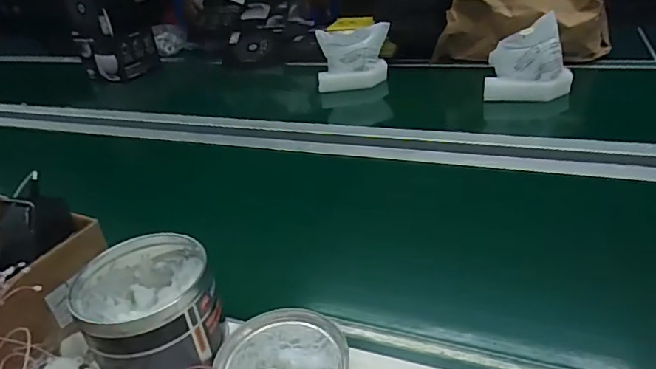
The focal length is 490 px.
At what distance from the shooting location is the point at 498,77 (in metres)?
1.012

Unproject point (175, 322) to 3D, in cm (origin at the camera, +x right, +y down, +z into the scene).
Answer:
(-13.9, 12.6, 44.3)

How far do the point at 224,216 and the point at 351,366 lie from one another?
2.072 ft

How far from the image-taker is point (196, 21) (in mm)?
1502

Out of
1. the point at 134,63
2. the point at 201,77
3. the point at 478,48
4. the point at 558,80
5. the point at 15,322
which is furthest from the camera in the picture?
the point at 201,77

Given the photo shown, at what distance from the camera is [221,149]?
0.983 metres

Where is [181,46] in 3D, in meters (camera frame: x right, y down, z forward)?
(-0.498, -0.468, 1.652)

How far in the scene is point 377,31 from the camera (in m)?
1.154

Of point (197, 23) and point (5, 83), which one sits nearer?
point (197, 23)

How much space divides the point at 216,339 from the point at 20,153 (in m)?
1.044

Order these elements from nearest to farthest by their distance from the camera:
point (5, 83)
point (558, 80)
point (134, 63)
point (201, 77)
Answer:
1. point (558, 80)
2. point (134, 63)
3. point (201, 77)
4. point (5, 83)

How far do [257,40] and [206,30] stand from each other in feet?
0.632

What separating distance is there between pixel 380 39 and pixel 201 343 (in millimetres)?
899

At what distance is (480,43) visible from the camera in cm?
114.1

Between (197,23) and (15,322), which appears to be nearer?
(15,322)

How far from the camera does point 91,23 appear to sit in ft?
4.465

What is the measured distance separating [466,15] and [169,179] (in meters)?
0.755

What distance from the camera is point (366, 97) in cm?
115.3

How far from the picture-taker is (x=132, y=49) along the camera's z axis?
1414mm

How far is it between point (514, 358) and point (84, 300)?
423 millimetres

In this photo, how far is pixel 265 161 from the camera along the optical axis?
100.8 centimetres

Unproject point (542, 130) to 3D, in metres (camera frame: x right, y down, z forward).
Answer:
(0.442, -0.112, 1.001)

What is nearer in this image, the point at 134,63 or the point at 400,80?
the point at 400,80
